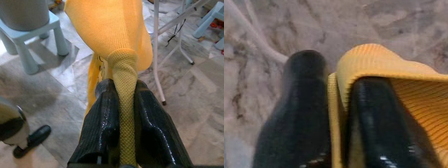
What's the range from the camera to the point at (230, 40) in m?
Estimated at 0.964 m.

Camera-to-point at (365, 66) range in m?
It's roughly 0.082 m from the lens.

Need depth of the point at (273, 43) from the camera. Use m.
Its depth is about 0.996 m.

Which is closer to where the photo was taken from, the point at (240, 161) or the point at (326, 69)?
The point at (326, 69) is closer to the camera.

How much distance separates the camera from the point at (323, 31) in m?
Roughly 1.083 m.

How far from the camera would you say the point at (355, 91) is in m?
Estimated at 0.073 m.

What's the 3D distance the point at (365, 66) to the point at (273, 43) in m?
It comes to 0.952 m.

